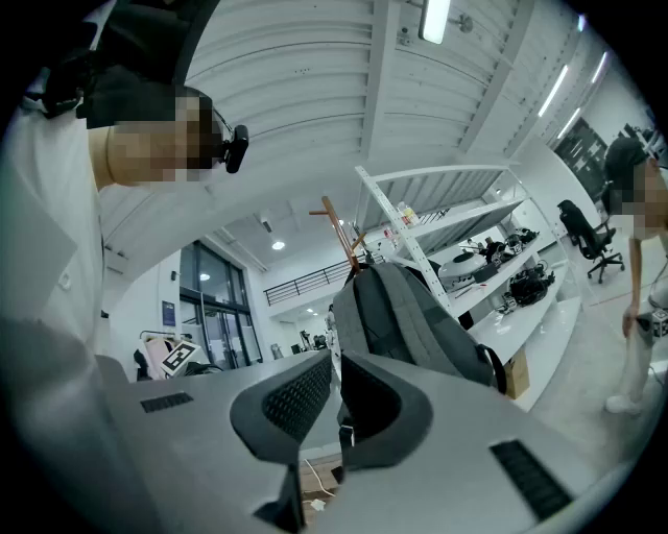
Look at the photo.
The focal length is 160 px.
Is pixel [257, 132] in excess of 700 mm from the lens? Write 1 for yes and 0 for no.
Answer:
1
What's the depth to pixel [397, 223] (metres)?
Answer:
0.775
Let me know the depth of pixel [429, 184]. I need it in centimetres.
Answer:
110.2
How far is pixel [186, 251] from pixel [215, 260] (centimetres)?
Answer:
123.2
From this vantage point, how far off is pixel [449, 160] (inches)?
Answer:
89.1
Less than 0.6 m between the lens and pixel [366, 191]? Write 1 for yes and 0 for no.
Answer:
0
